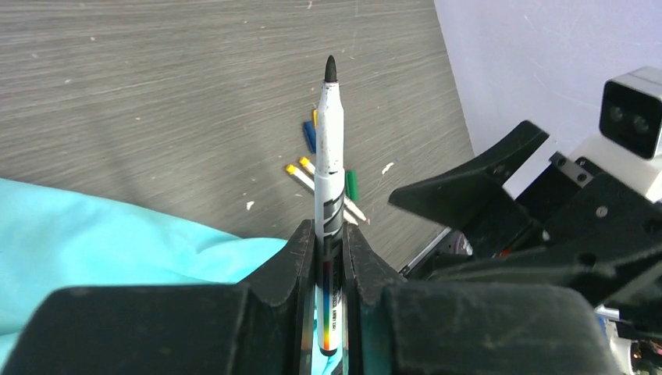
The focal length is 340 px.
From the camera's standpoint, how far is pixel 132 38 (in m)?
0.295

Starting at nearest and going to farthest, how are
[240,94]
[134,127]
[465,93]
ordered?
[134,127], [240,94], [465,93]

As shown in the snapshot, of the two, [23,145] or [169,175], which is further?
[169,175]

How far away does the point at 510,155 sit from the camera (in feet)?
0.787

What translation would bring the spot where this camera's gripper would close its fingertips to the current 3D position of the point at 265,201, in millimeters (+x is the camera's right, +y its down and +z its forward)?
(-70, -5, 221)

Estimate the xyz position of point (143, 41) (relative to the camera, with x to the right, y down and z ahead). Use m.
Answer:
(-0.169, -0.134, 0.301)

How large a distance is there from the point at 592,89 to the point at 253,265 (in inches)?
24.39

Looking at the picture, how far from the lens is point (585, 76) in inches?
22.13

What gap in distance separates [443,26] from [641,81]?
0.563m

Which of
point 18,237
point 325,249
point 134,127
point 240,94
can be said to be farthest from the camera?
point 240,94

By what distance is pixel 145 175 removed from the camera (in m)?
0.294

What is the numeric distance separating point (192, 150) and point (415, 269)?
1.234 ft

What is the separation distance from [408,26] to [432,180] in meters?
0.434

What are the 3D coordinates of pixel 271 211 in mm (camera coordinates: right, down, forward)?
(-66, 24, 374)

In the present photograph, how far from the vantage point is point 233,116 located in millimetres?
353

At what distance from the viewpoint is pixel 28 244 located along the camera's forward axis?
231 mm

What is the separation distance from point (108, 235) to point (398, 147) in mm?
406

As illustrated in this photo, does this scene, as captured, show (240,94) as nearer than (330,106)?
No

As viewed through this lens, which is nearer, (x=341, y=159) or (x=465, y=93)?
(x=341, y=159)

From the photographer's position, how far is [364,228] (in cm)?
46.7

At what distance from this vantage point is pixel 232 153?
34.9cm

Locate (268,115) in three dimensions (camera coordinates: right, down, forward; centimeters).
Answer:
(-7.1, -8.4, 38.1)

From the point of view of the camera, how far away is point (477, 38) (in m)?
0.653

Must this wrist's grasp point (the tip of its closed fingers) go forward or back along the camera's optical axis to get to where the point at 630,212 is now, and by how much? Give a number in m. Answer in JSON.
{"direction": "forward", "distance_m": 0.022}

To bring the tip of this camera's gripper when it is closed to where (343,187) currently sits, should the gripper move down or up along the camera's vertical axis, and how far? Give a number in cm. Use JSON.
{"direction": "up", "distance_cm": 1.8}

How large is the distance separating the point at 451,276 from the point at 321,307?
90 millimetres

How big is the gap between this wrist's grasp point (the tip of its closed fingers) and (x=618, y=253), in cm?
14.4
